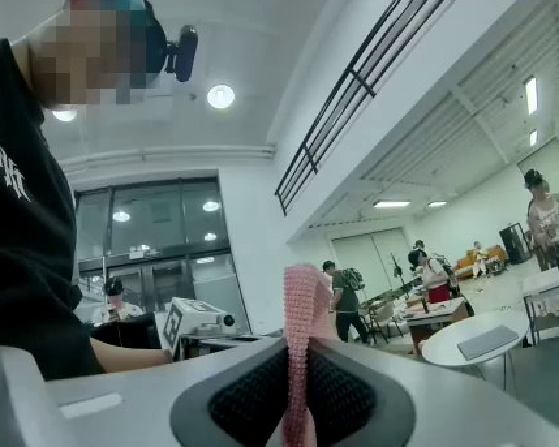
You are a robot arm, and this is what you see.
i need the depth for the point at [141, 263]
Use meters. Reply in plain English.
The point at [141, 263] has a depth from the camera of 3.541 m.
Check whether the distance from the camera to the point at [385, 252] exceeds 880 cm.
no
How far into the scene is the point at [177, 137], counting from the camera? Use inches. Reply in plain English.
From the viewpoint of this photo, the point at [177, 137] is 171.1 in away.
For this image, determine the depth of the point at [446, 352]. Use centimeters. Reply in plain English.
The camera is separated from the point at [446, 352] by 57.3 cm.
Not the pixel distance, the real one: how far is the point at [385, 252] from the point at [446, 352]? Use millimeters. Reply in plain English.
The 3D distance between the point at [385, 252] and the point at [446, 352] comes to 5805 mm.
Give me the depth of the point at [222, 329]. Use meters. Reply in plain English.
The distance from the camera to the point at [222, 329] is 0.257 m.
